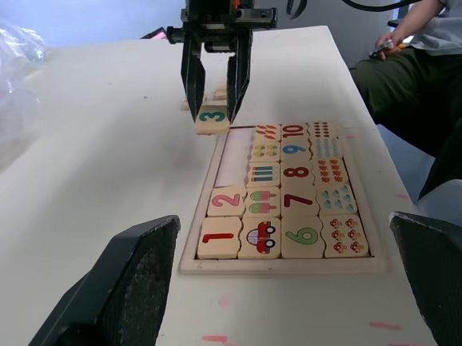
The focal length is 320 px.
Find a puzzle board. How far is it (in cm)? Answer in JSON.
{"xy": [283, 209], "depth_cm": 23.4}
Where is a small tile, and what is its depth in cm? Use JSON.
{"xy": [260, 236], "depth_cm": 21.5}
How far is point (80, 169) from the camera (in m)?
0.311
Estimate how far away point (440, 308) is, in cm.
7.6
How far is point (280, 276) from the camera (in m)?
0.194
